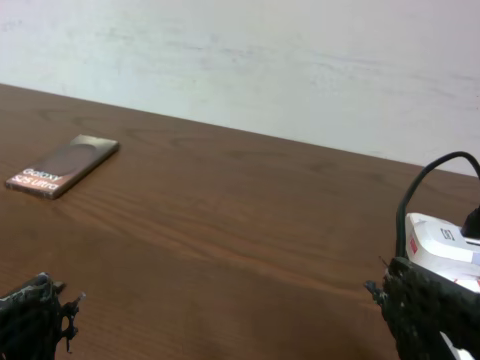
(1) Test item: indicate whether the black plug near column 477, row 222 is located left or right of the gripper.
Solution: Pretty sure it's right.
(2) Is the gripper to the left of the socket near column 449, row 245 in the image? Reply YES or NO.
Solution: YES
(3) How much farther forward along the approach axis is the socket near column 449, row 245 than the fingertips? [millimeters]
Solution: I'd say 173 mm.
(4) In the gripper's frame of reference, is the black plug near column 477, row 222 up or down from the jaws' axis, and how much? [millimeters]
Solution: Move 87 mm down.
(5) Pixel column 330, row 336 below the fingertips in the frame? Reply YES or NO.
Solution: YES.
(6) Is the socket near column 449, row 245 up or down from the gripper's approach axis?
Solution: You'd move down.
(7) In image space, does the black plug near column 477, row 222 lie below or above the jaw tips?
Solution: The black plug near column 477, row 222 appears above the jaw tips in the shot.
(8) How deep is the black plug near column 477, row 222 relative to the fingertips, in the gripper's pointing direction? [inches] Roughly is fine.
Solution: Roughly 7 in ahead of the tips.
